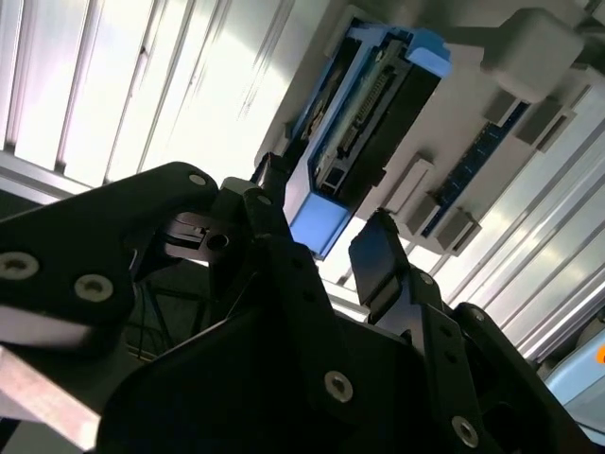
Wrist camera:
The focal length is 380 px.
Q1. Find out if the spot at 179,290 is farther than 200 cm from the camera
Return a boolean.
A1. false

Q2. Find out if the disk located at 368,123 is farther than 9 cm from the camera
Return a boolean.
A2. true

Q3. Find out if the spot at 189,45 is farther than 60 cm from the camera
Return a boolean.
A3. false

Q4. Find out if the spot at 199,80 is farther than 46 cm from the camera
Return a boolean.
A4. false

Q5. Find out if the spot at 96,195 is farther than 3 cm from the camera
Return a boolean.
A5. true

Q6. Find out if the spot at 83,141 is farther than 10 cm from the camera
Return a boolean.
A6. true

